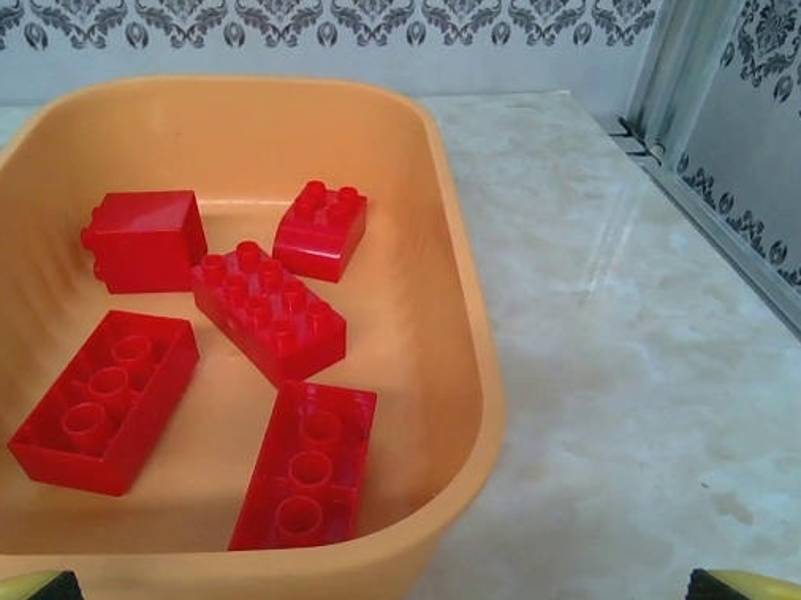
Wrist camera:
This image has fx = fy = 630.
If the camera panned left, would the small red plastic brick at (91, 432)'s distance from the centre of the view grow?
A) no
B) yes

A

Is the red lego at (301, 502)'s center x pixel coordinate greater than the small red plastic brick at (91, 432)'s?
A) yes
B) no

A

